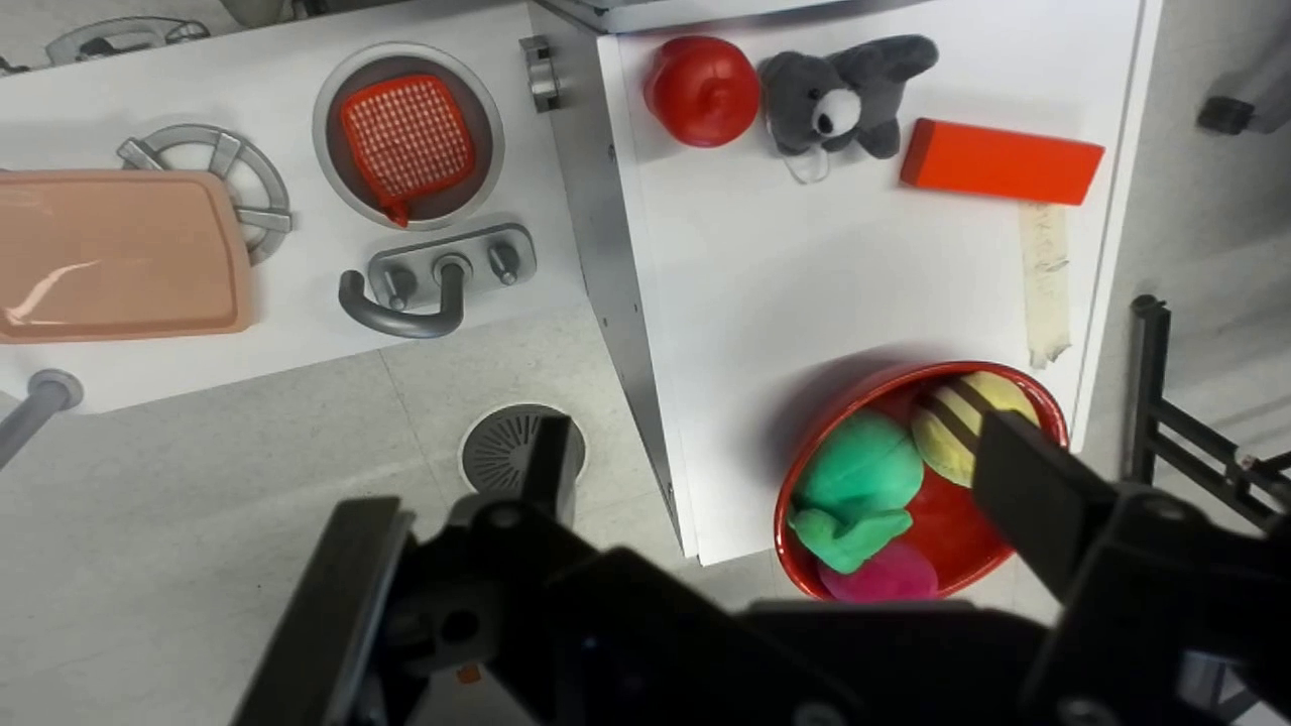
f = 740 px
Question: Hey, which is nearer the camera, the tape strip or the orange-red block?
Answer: orange-red block

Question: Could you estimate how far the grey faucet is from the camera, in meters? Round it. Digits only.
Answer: 0.57

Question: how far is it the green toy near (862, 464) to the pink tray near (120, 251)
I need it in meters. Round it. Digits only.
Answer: 0.62

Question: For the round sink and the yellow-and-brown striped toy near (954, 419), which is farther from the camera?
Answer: round sink

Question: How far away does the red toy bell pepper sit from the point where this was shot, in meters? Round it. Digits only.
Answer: 0.27

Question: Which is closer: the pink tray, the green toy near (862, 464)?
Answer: green toy

